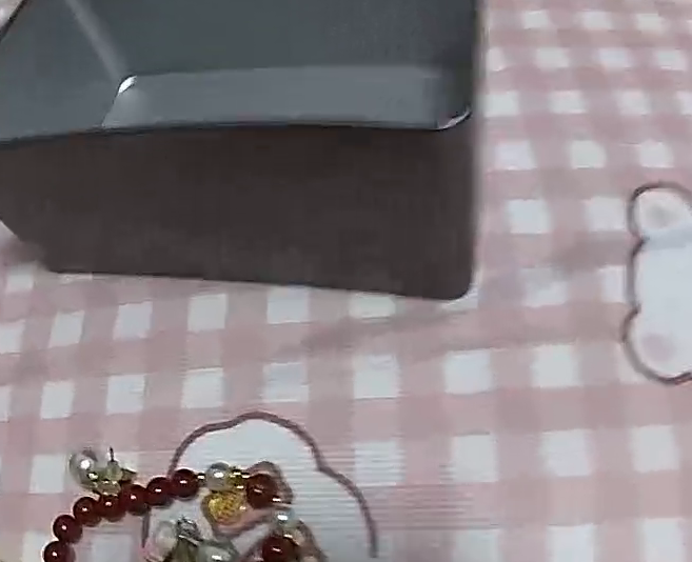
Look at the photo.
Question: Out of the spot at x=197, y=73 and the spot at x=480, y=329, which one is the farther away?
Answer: The spot at x=197, y=73.

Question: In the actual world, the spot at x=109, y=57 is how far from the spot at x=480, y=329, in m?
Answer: 0.17 m.

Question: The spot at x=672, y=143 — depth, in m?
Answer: 0.20 m.

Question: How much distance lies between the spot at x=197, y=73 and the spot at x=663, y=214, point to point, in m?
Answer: 0.17 m.

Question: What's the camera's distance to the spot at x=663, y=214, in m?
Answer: 0.18 m.

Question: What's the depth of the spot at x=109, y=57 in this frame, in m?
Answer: 0.24 m.

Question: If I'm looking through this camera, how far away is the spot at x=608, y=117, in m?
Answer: 0.21 m.

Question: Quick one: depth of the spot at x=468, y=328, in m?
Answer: 0.17 m.

